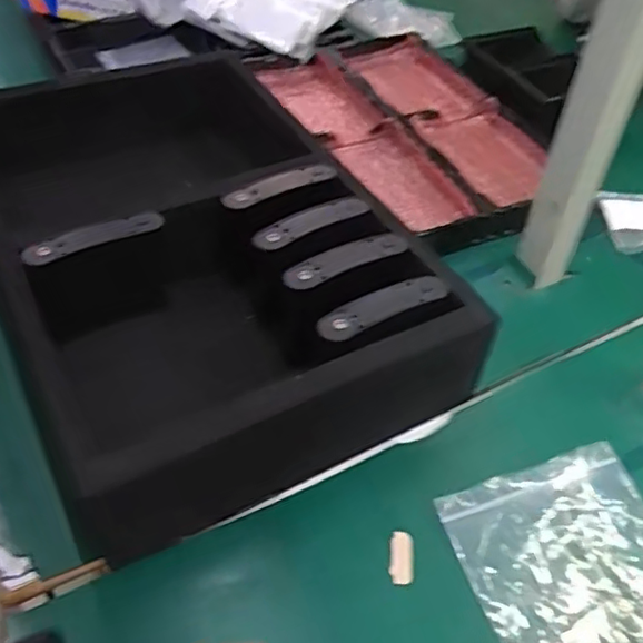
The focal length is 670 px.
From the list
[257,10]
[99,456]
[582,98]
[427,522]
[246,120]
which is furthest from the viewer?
[257,10]

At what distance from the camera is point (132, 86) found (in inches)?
34.62

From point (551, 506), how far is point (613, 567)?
0.066 meters

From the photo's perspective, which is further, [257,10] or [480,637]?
[257,10]

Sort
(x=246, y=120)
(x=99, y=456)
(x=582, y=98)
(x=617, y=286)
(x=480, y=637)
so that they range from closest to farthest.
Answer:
1. (x=99, y=456)
2. (x=480, y=637)
3. (x=582, y=98)
4. (x=617, y=286)
5. (x=246, y=120)

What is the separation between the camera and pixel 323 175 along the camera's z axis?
716 millimetres

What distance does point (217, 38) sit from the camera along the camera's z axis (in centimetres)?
116.1

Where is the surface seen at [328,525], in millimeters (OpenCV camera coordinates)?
(6, 169, 557)

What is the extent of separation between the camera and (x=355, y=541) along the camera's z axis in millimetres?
551

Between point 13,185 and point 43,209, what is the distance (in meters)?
0.051

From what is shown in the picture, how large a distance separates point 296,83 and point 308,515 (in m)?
0.771

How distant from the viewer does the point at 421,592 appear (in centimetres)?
53.2

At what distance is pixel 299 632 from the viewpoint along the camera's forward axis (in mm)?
515

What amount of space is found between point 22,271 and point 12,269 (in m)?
0.011

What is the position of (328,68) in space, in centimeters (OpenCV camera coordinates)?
(1.2, -42.0, 111.8)

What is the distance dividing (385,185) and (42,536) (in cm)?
62.1

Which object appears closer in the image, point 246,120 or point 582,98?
point 582,98

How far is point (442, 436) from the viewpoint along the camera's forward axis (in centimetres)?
62.5

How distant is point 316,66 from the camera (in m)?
1.119

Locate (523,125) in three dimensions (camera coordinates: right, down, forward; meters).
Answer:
(0.300, -0.292, 1.001)

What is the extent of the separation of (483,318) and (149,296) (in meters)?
0.326

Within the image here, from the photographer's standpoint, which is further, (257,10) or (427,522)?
(257,10)

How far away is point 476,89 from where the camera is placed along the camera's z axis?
1.048m
